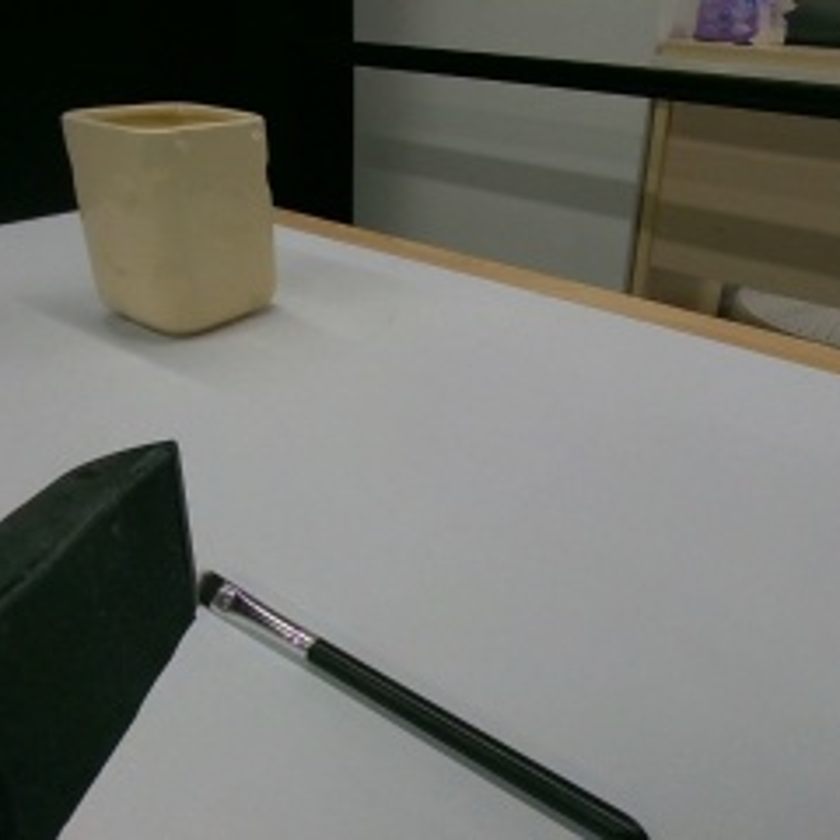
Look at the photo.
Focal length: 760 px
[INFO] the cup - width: 10cm
